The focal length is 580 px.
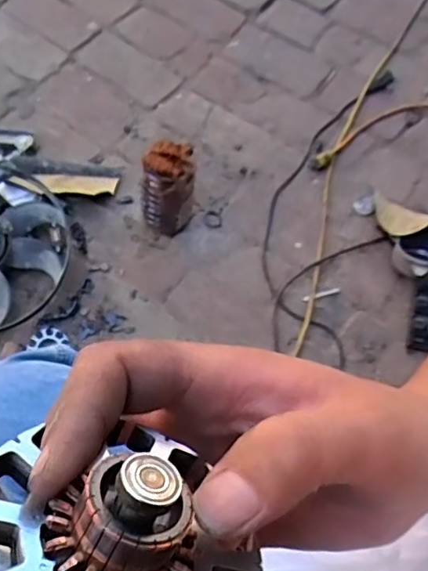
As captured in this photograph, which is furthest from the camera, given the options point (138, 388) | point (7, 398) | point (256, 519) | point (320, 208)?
point (320, 208)

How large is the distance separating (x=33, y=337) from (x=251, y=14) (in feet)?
3.00

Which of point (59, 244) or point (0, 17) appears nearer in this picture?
point (59, 244)

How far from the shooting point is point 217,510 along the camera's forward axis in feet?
0.43

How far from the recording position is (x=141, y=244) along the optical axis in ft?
3.79

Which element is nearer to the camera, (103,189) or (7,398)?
(7,398)

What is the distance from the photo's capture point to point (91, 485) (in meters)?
0.13

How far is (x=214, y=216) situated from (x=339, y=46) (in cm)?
51.8

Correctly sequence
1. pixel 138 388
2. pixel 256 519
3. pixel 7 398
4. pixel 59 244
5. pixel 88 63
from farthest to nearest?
pixel 88 63, pixel 59 244, pixel 7 398, pixel 138 388, pixel 256 519

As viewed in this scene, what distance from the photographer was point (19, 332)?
1043 mm

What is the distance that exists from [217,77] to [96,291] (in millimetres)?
576

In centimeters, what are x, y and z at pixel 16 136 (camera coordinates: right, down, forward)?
(-40.6, -29.1, 124.3)

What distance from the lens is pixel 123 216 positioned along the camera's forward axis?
1.18 metres

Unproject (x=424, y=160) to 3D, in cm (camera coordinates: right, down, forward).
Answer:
(41.2, -23.0, 129.8)

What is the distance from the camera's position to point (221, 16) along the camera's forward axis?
1480 millimetres

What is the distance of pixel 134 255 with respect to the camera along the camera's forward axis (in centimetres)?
114.0

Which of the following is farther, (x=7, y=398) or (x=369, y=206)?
(x=369, y=206)

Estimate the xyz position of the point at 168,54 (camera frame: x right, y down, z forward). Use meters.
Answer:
(-0.110, -0.491, 1.428)

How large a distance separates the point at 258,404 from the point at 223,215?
103.5 centimetres

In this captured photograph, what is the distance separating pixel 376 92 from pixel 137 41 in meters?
0.53

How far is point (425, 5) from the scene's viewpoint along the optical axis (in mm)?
1496

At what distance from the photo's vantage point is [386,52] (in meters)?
1.46

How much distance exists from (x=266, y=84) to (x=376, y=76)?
23.6 centimetres
